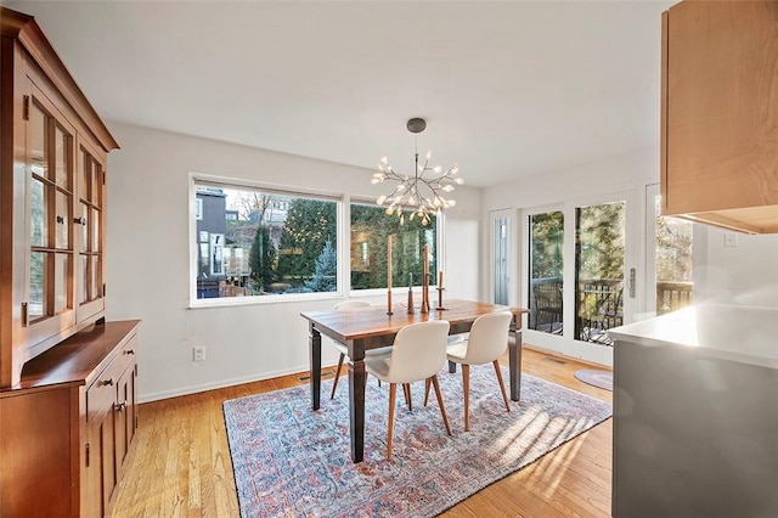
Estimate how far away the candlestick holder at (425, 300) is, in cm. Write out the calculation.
Edges: (425, 284), (425, 313)
True size ≈ 25.0 cm
Size in the image = 313 − 284 = 29 px
Focal length ≈ 340 px
Depth = focal length × true size ÷ size in the image = 340 × 25.0 ÷ 29 = 293.1 cm
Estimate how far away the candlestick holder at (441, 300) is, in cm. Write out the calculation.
Edges: (441, 287), (441, 311)
True size ≈ 21.8 cm
Size in the image = 311 − 287 = 24 px
Depth = focal length × true size ÷ size in the image = 340 × 21.8 ÷ 24 = 308.8 cm
